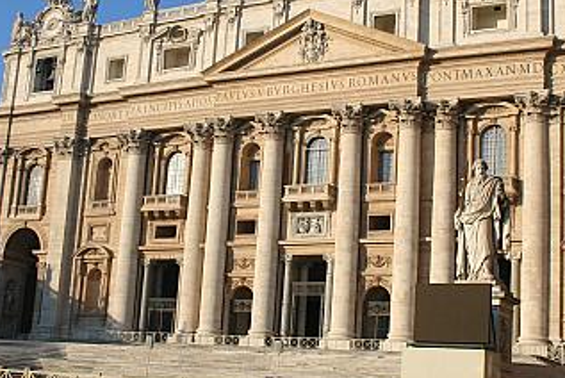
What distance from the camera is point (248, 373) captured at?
36.4m

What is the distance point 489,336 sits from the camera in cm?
2150

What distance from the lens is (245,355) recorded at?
39689 millimetres

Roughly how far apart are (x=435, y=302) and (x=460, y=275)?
2329 millimetres

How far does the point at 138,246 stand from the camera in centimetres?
5196

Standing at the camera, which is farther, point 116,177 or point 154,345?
point 116,177

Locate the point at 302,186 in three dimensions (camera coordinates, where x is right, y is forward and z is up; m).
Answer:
(0.93, 47.37, 0.13)

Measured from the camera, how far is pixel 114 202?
176 feet

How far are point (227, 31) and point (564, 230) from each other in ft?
67.9

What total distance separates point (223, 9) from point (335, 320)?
59.9 ft

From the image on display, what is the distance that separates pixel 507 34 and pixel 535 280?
11163 millimetres

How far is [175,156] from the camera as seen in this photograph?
5317 centimetres

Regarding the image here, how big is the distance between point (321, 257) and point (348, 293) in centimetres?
319

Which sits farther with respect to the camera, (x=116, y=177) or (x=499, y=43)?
(x=116, y=177)

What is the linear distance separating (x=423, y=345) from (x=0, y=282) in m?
38.9

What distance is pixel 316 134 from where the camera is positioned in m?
48.3

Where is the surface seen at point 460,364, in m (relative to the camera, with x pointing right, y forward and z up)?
(3.84, 21.60, -3.78)

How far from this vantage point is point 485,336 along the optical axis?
2140 cm

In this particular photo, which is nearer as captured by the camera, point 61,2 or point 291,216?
point 291,216

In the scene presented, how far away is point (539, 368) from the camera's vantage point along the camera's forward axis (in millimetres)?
33333

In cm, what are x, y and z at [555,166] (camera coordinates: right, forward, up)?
(1158, 4241, 95)
